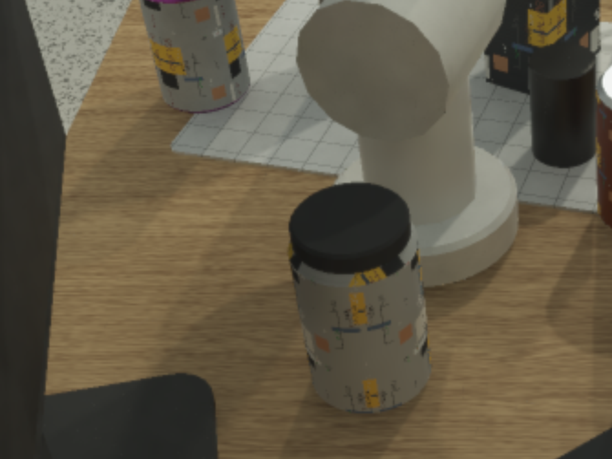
(1) in the picture how much farther away point 207,72 is than point 105,426
(Unit: metres)
Solution: Something like 0.245 m.
(2) Kindly provide the distance between the cylinder at 563,105 and point 218,24. (Unit: metres)
Solution: roughly 0.287 m
(3) Check whether point 592,255 lies at a greater depth than point 218,24.
Solution: no
(4) The cylinder at 563,105 — depth, in metres?
Solution: Looks like 0.969 m.
(5) what depth is point 35,46 at
(Unit: metres)
Solution: Roughly 0.907 m from the viewpoint.
(6) I want to know how far point 35,46 is from point 207,72. (Unit: metres)
Solution: Looks like 0.215 m.
(7) Compute the depth of point 77,275 in camera coordinates. (Unit: metres)
Solution: About 0.990 m.
